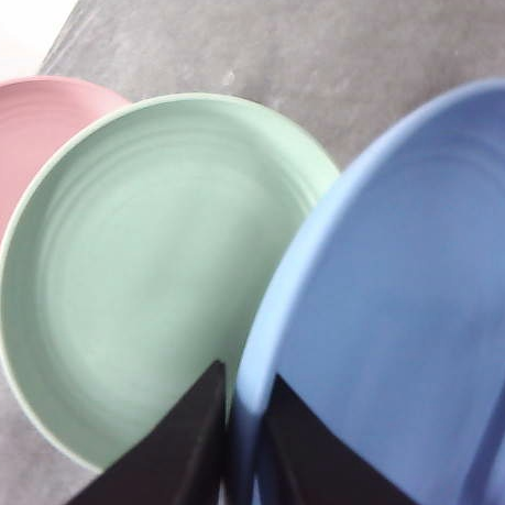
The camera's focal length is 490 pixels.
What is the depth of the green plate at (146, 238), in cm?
22.7
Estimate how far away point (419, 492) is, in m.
0.18
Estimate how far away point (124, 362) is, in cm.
25.2
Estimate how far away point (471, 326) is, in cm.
18.7
